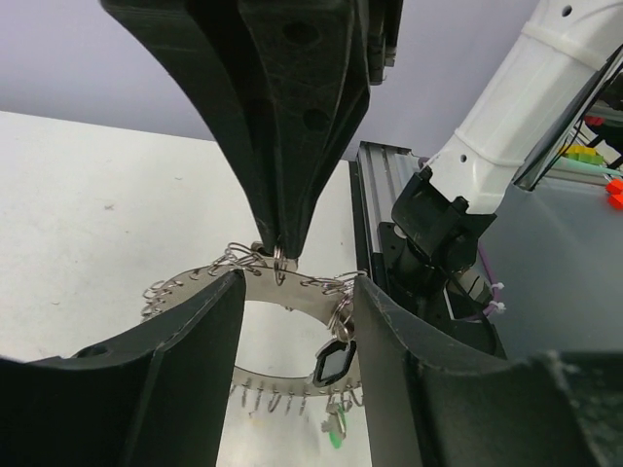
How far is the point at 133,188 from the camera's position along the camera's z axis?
51.0cm

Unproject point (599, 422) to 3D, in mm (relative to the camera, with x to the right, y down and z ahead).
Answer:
(23, 15, 30)

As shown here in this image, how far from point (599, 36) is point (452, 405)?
320mm

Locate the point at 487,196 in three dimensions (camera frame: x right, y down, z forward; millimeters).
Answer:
(157, -37, 336)

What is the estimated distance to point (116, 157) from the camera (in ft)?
1.798

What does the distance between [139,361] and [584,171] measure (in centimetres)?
89.7

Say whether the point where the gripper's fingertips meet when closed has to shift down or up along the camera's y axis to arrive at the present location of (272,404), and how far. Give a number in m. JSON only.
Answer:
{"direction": "down", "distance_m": 0.132}

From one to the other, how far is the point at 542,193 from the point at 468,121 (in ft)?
1.429

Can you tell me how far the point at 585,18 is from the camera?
0.257 metres

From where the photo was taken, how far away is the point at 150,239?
453 mm

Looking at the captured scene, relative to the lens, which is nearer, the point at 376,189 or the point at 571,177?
the point at 376,189

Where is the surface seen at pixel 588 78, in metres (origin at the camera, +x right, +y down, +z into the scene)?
(0.211, -0.121, 0.286)

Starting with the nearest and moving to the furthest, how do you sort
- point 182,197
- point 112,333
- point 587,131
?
point 112,333 → point 182,197 → point 587,131

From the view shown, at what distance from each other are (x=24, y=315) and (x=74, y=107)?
1.343 ft

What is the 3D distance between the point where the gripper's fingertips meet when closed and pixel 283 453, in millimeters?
233

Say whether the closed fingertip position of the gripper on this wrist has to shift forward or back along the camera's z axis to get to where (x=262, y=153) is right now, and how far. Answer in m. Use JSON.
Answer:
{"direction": "back", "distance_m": 0.018}

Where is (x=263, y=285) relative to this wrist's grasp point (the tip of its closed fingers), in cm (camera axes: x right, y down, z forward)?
(-1.6, 0.5, 2.5)

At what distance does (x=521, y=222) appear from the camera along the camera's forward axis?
59.8 cm

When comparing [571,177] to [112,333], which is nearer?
[112,333]

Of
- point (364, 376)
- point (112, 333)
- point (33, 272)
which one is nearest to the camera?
point (364, 376)

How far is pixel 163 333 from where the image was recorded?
0.086 m

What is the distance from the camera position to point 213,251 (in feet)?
1.494

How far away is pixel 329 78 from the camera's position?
93 millimetres

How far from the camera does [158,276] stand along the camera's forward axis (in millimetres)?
418

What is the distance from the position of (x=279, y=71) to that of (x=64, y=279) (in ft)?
1.314

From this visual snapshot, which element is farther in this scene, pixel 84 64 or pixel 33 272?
pixel 84 64

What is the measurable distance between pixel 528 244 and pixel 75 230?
60.9cm
